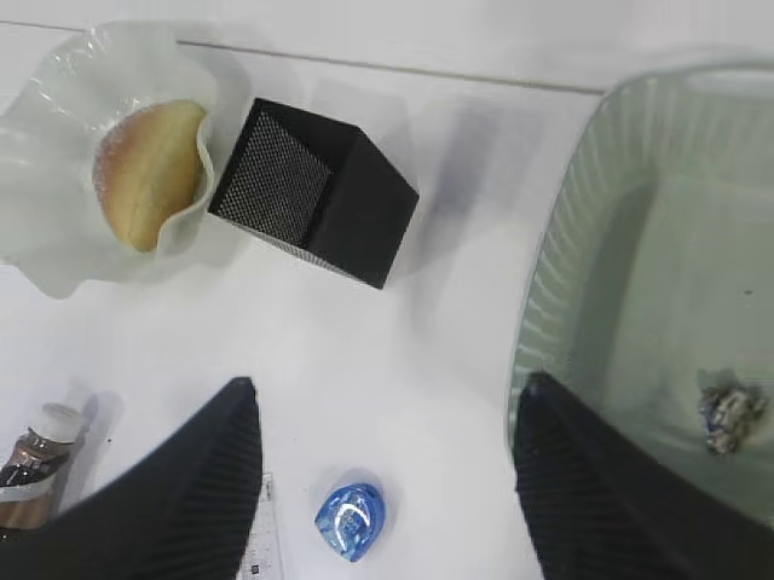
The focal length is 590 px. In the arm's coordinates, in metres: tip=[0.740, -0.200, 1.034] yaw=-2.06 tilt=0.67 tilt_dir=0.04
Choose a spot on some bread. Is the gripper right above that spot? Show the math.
Bread: pixel (146, 175)
Going straight down, the gripper lands at: (510, 367)
Offset right in the picture: about -0.260 m
Offset up in the picture: about 0.132 m
Picture right, in the arm's axes = (cos(yaw), sin(yaw)) = (cos(-2.06), sin(-2.06)) = (-0.470, -0.883)
Picture up, in the arm's axes = (-sin(yaw), cos(yaw)) = (0.883, -0.470)
Move = offset right * picture right + offset up * picture up = -0.260 * (-0.470, -0.883) + 0.132 * (0.883, -0.470) = (0.239, 0.168) m
Target = tip + move = (0.740, -0.200) + (0.239, 0.168) = (0.979, -0.032) m
Distance to move = sqrt(0.239^2 + 0.168^2) = 0.292 m
Lined up (within 0.02 m)? 0.292 >= 0.02, so no
